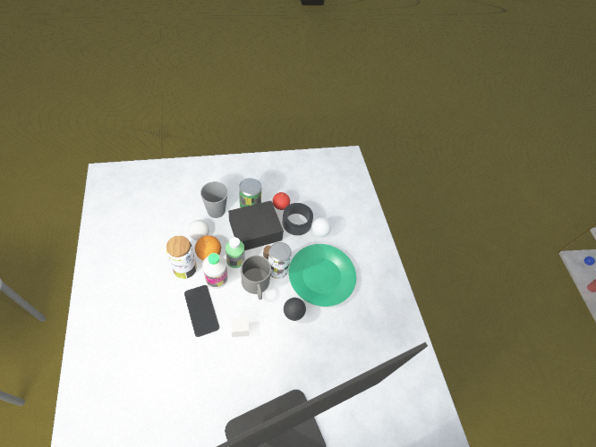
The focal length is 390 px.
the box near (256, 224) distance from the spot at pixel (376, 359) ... 0.54 m
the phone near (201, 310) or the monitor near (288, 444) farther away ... The phone
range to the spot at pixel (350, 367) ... 1.12 m
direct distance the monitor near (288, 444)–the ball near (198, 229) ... 0.65 m
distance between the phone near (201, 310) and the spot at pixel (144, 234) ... 0.33 m
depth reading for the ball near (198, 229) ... 1.24 m
